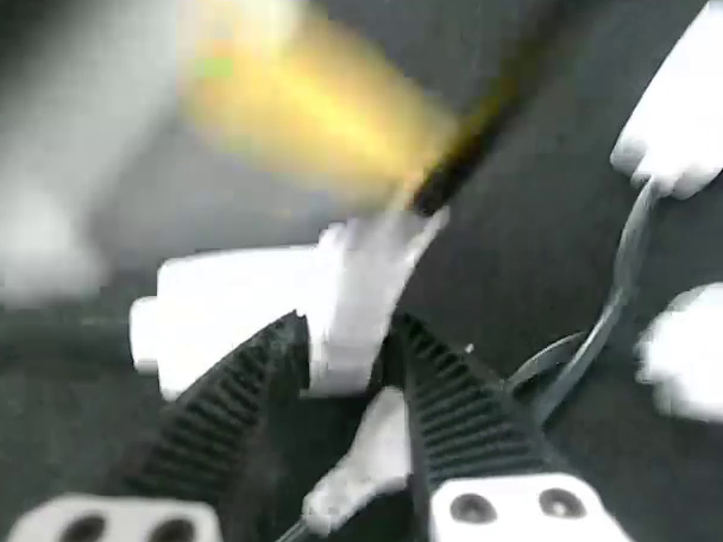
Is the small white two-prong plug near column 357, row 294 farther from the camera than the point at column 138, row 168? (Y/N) N
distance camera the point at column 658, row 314 The depth is 144 millimeters.
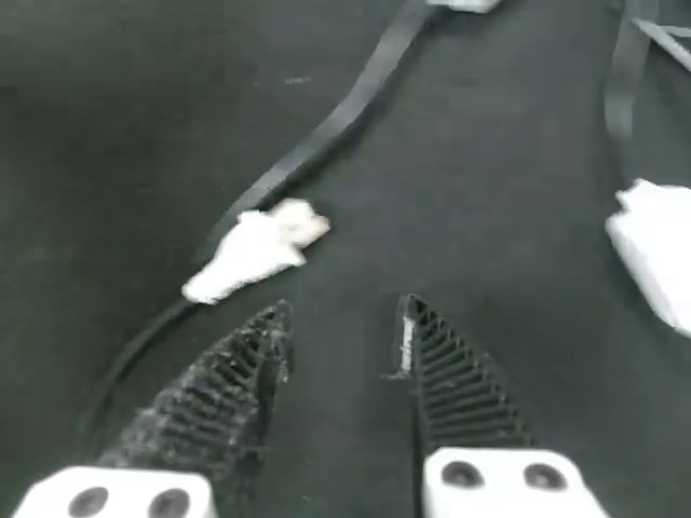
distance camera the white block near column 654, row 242 The depth is 176 millimeters.
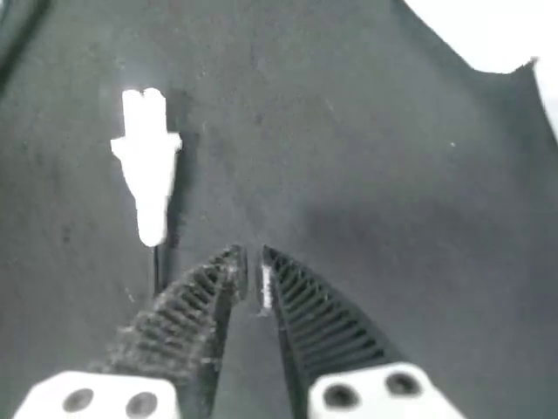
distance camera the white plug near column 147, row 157 The depth is 142 millimeters.
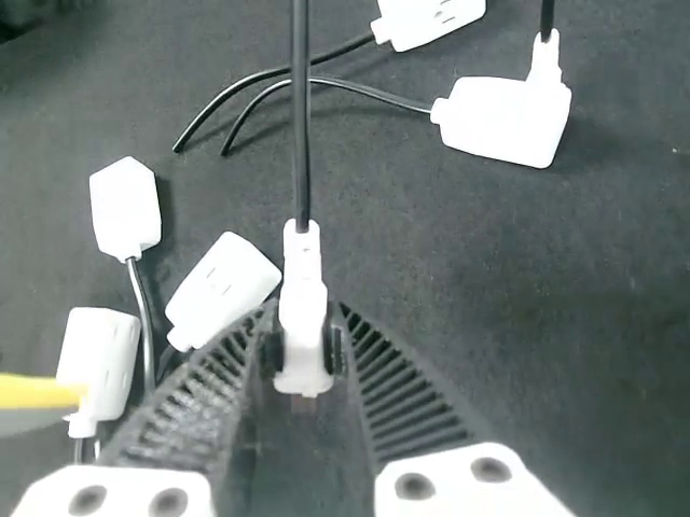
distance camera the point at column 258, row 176 The depth is 249 millimeters.
